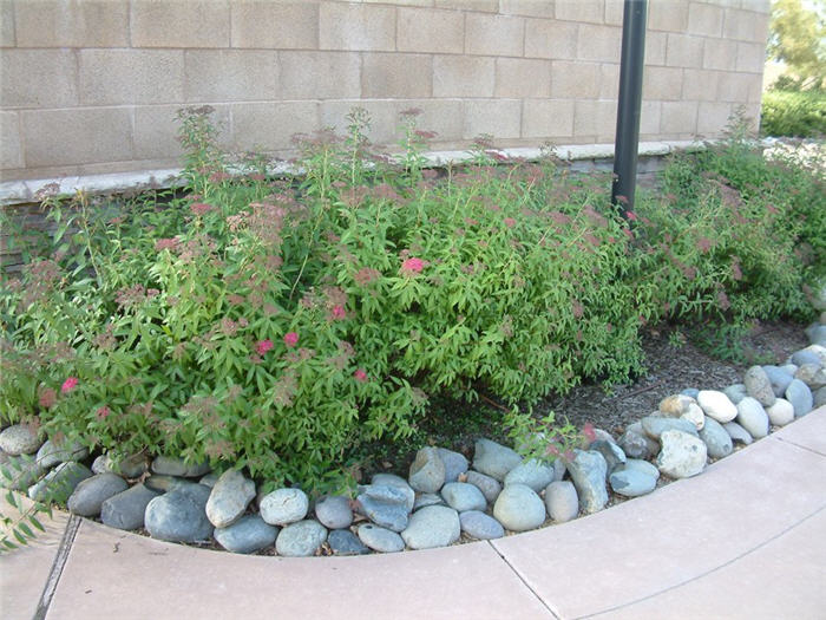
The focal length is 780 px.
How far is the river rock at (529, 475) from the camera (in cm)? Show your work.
Opposite edges: (504, 478), (554, 478)
Physical size ≈ 23.4 cm
Size in pixels = 554 - 504 = 50 px
Distance from the camera = focal length × physical size / size in pixels = 780 × 23.4 / 50 = 365.0 cm
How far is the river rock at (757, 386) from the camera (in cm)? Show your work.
Opposite edges: (751, 366), (766, 406)
Physical size ≈ 25.5 cm
Size in pixels = √((766 - 751)² + (406 - 366)²) = 43 px
Distance from the camera = focal length × physical size / size in pixels = 780 × 25.5 / 43 = 462.6 cm
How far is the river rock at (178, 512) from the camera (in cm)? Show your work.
Opposite edges: (143, 527), (213, 528)
Physical size ≈ 28.8 cm
Size in pixels = √((213 - 143)² + (528 - 527)²) = 70 px
Distance from the camera = focal length × physical size / size in pixels = 780 × 28.8 / 70 = 320.9 cm
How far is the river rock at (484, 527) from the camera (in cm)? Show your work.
Opposite edges: (460, 528), (503, 528)
Physical size ≈ 18.5 cm
Size in pixels = 503 - 460 = 43 px
Distance from the camera = focal length × physical size / size in pixels = 780 × 18.5 / 43 = 335.6 cm
